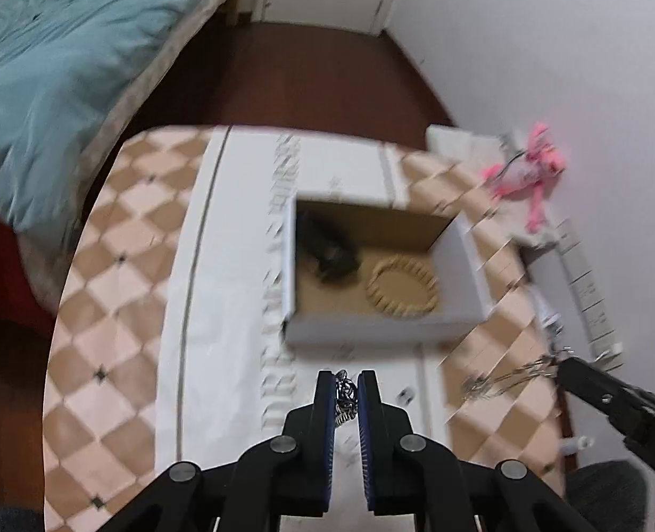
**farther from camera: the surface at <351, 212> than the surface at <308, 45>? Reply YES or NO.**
NO

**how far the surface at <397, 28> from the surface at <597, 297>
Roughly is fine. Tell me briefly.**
Around 2.05 metres, point to point.

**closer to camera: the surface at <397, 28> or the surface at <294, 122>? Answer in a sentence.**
The surface at <294, 122> sits closer.

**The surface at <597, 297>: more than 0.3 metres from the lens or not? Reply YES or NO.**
YES

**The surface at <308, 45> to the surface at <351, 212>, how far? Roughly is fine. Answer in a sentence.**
They're about 1.86 metres apart.

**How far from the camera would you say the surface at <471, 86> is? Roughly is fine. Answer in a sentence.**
The camera is 1.14 metres from the surface at <471, 86>.

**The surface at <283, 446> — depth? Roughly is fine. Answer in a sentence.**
It's roughly 0.07 metres from the lens.

